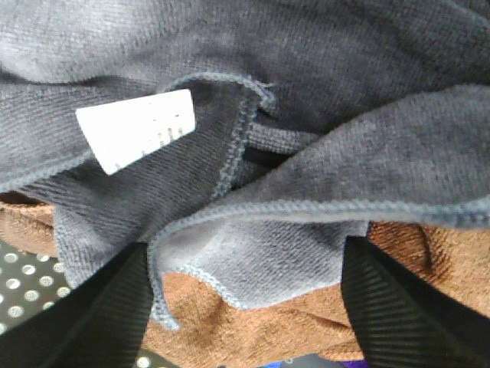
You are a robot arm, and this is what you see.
Query: if the hand moves 10 mm straight ahead, does it still fall short of the brown cloth at column 220, row 333
Result: Yes
Query: In the left-right direction, how far is the brown cloth at column 220, row 333 from the fingers?
Result: Close to 10 mm to the left.
